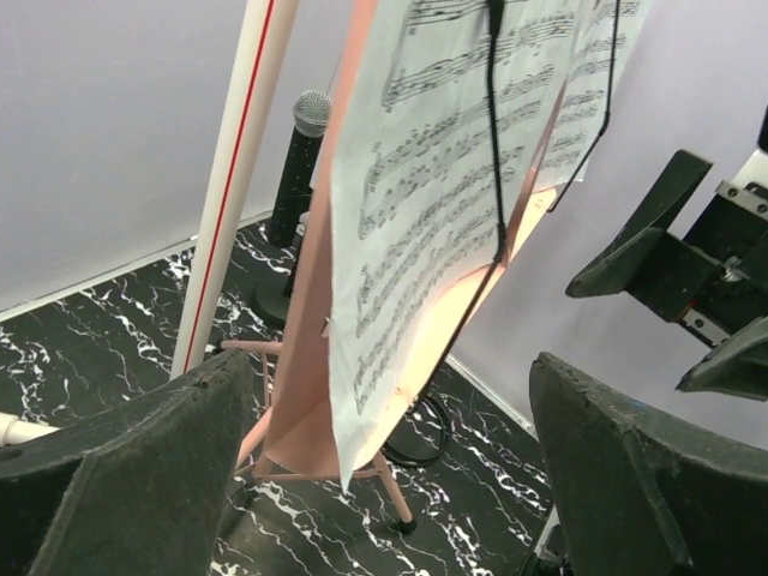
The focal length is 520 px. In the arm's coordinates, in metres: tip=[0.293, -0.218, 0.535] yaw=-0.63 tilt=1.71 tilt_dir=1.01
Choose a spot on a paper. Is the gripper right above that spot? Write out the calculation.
Paper: at (414, 209)
Where the gripper would land: below the picture
Gap right in the picture ~ 0.007 m
Gap up in the picture ~ 0.069 m
Picture right, in the arm's axes = (cos(yaw), sin(yaw)) = (cos(-0.63), sin(-0.63)) = (0.808, -0.589)
Picture up, in the arm's axes = (-sin(yaw), cos(yaw)) = (0.589, 0.808)
Move = gap right * picture right + gap up * picture up = 0.007 * (0.808, -0.589) + 0.069 * (0.589, 0.808) = (0.046, 0.052) m
Goal = tip + move = (0.293, -0.218) + (0.046, 0.052) = (0.339, -0.166) m
Length of the move = sqrt(0.046**2 + 0.052**2) = 0.069 m
Lined up (within 0.02 m)? 0.069 >= 0.02, so no
